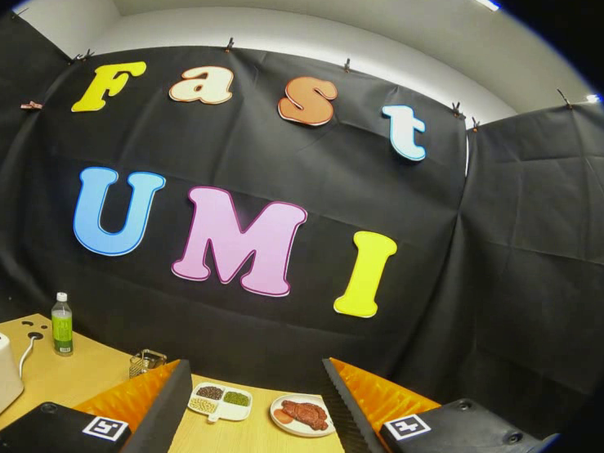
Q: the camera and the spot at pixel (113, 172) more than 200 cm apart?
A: nope
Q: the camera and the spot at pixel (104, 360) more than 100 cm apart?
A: nope
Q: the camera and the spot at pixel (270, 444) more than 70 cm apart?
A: nope
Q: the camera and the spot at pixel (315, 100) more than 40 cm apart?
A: yep
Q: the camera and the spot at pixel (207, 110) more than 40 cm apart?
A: yep
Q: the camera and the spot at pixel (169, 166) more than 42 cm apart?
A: yep
